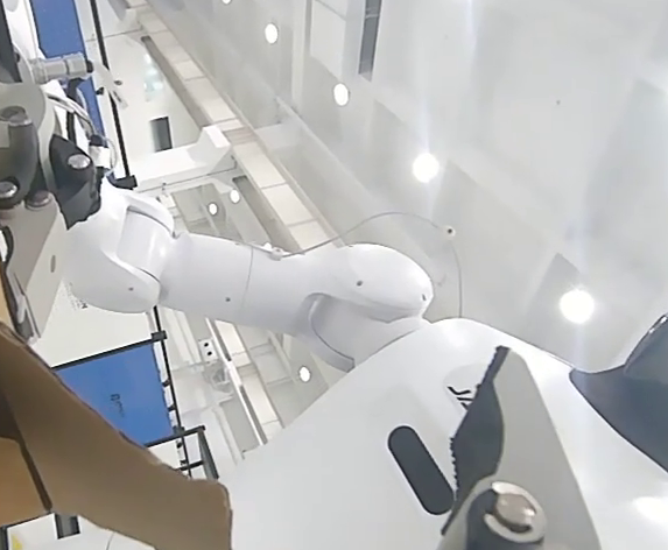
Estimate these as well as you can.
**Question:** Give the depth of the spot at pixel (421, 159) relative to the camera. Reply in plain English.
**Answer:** Roughly 5.36 metres.

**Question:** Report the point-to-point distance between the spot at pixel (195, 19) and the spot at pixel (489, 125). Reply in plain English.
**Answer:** ~4.37 metres

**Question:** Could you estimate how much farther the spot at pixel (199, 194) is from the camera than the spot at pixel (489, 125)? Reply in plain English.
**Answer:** by 1.82 metres

